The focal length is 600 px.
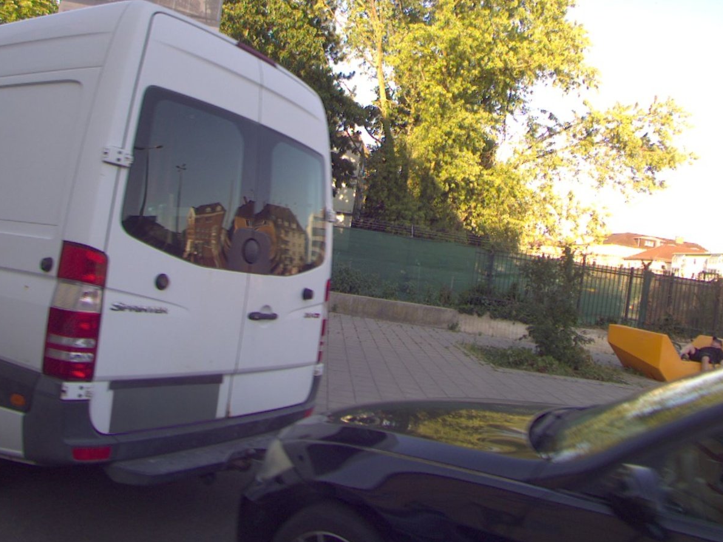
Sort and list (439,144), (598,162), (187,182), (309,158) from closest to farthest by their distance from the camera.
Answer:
1. (309,158)
2. (187,182)
3. (439,144)
4. (598,162)

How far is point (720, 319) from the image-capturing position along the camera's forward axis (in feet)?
61.3

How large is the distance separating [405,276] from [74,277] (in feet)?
51.1

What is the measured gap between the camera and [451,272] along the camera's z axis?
59.4ft

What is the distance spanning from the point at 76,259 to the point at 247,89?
1286mm

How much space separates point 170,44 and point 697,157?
105ft

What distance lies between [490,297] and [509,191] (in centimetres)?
1442

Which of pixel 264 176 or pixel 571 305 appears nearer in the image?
pixel 264 176

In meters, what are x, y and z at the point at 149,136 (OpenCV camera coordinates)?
(-1.00, -0.61, 2.82)

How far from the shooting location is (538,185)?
106 ft

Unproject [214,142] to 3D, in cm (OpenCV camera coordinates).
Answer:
(-115, -97, 468)

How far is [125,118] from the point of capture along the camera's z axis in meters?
2.75

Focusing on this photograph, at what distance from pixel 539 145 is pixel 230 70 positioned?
28163 millimetres

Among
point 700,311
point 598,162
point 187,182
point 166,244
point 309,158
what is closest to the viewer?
point 166,244

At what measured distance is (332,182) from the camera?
13.3 feet

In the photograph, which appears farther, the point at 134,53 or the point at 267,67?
the point at 267,67

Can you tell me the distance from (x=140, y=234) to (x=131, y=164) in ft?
1.02

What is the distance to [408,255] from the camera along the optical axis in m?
18.0

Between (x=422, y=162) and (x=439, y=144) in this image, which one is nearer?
(x=439, y=144)

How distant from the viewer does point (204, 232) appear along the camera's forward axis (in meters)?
4.83

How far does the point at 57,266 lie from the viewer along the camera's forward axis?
8.72 ft

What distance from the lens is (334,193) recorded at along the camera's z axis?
404cm

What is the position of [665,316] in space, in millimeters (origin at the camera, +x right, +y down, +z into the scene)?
(8166, 1170, 16095)
